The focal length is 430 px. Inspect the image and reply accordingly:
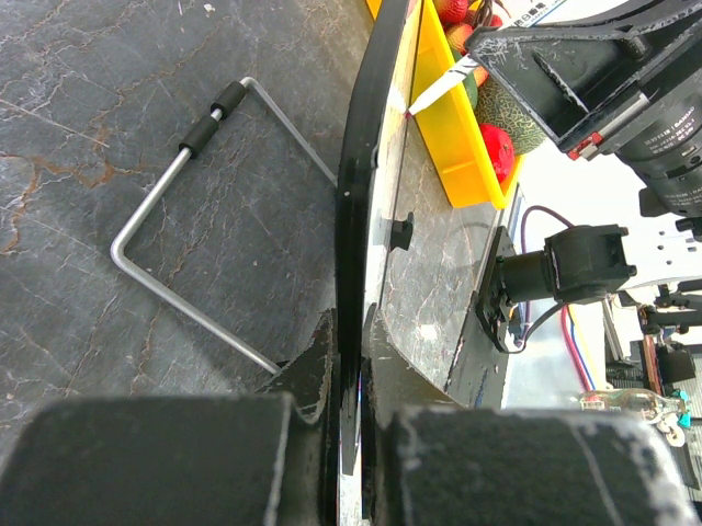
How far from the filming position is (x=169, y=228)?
0.674 feet

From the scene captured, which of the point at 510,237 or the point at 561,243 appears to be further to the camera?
the point at 510,237

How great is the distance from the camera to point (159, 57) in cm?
22.0

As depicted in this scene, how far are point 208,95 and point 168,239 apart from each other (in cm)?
9.2

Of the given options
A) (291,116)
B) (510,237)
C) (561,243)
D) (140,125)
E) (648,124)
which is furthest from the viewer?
(510,237)

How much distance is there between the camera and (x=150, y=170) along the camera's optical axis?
0.667 ft

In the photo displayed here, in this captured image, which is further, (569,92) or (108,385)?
(569,92)

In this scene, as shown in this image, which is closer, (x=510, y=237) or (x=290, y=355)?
(x=290, y=355)

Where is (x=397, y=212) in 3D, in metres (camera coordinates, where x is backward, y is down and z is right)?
(-0.394, -0.048, 0.036)

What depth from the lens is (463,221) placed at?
0.53 meters

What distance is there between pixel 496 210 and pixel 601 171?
0.817ft

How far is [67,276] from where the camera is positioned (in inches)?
6.52

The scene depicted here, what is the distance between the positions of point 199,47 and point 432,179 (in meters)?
0.30

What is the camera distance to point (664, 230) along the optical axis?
0.46 m

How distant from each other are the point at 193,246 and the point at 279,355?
78mm

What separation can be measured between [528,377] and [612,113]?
1.511 ft

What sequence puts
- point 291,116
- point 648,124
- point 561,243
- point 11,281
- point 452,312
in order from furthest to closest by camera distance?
point 561,243
point 452,312
point 291,116
point 648,124
point 11,281

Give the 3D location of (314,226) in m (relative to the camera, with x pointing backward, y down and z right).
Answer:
(-0.295, -0.026, -0.030)

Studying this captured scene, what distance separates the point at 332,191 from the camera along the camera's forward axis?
0.32m

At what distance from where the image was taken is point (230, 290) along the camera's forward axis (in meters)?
0.23

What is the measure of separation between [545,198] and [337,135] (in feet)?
2.06

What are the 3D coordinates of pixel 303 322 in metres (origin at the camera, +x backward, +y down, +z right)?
(-0.267, 0.036, -0.034)

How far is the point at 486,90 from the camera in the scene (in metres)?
0.53
